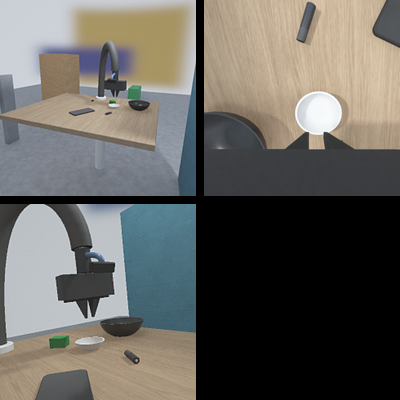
Depth comparison of the battery seen at column 306, row 22 and the bowl seen at column 318, row 112: the farther is the bowl.
The range from the camera to pixel column 372, row 48 is 163 mm.
A straight line from pixel column 239, row 38 to the battery seen at column 306, row 22 would be 111 mm long.
Seen from the camera, pixel column 259, row 67 lies at a depth of 191 mm.
The straight-line distance between the bowl seen at column 318, row 112 and pixel column 372, row 48 is 140 mm.
Pixel column 316, row 95 appears at a camera distance of 180 mm.
Between pixel column 214, row 116 and pixel column 215, row 147, the one lying at greater depth is pixel column 215, row 147.
